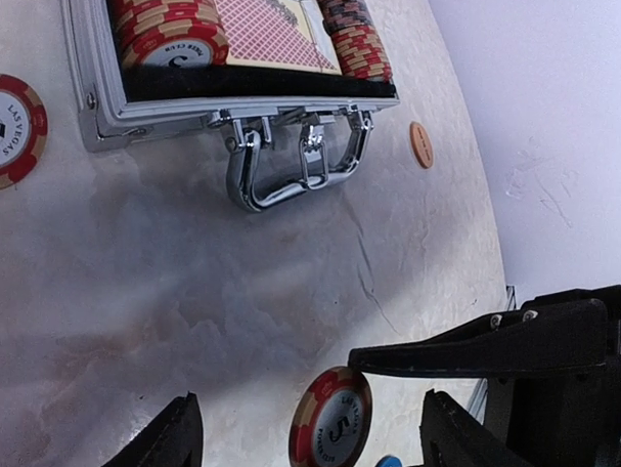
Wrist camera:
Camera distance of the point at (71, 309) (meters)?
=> about 0.096 meters
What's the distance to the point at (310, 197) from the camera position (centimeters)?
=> about 19.7 centimeters
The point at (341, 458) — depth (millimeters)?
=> about 96 millimeters
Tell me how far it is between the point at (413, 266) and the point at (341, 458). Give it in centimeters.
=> about 21.2 centimeters
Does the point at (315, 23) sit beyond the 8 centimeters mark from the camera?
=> yes
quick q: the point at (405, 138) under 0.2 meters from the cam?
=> no
